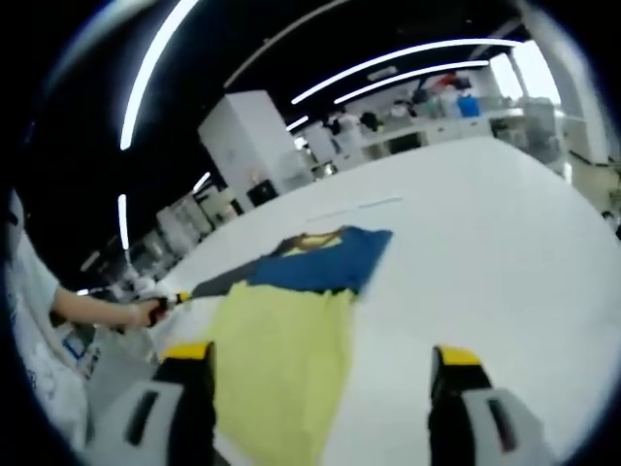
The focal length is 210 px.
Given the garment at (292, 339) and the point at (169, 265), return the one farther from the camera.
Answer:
The point at (169, 265).
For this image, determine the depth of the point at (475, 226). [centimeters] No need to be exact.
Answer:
About 25 cm.
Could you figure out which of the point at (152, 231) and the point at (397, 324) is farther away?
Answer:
The point at (152, 231).
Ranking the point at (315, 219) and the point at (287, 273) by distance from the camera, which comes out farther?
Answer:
The point at (315, 219).
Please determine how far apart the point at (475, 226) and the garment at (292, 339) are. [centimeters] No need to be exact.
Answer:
About 32 cm.
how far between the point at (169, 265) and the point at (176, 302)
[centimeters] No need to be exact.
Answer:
About 563 cm.
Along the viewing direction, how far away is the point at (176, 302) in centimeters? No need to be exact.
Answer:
About 51 cm.
